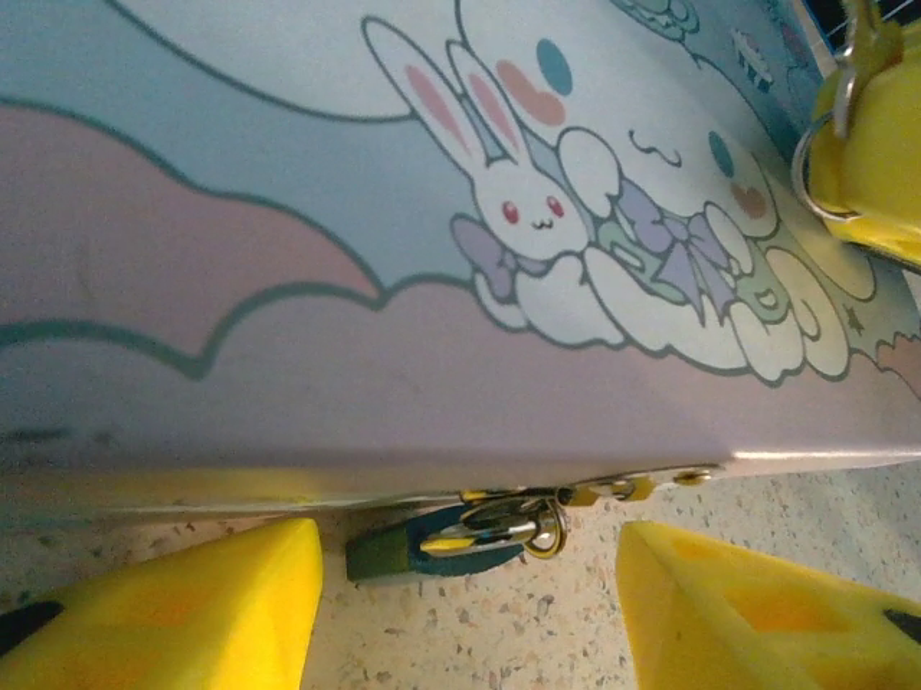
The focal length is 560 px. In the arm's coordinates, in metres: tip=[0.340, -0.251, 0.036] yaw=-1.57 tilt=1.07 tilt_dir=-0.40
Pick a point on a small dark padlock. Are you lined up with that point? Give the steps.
Small dark padlock: pixel (455, 539)
Spot straight below the gripper: (468, 549)
Error right in the image ≈ -0.006 m
Error up in the image ≈ 0.001 m
Image right, in the arm's axes = (cos(yaw), sin(yaw)) = (cos(-1.57), sin(-1.57)) = (0.001, -1.000)
Image up, in the arm's axes = (-sin(yaw), cos(yaw)) = (1.000, 0.001)
Move = error right × image right + error up × image up = -0.006 × (0.001, -1.000) + 0.001 × (1.000, 0.001) = (0.001, 0.006) m
Target = tip + move = (0.340, -0.251) + (0.001, 0.006) = (0.341, -0.245) m
Length of the move = √(0.001² + 0.006²) = 0.006 m
Lined up (within 0.02 m)? 0.006 < 0.02, so yes
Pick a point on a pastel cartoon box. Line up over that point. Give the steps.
Pastel cartoon box: pixel (432, 214)
Spot straight below the gripper: (468, 549)
Error right in the image ≈ -0.038 m
Error up in the image ≈ 0.018 m
Image right, in the arm's axes = (cos(yaw), sin(yaw)) = (cos(-1.57), sin(-1.57)) = (0.001, -1.000)
Image up, in the arm's axes = (-sin(yaw), cos(yaw)) = (1.000, 0.001)
Move = error right × image right + error up × image up = -0.038 × (0.001, -1.000) + 0.018 × (1.000, 0.001) = (0.018, 0.038) m
Target = tip + move = (0.340, -0.251) + (0.018, 0.038) = (0.358, -0.213) m
Length of the move = √(0.018² + 0.038²) = 0.042 m
Lined up to begin with (within 0.02 m)? 0.042 ≥ 0.02, so no
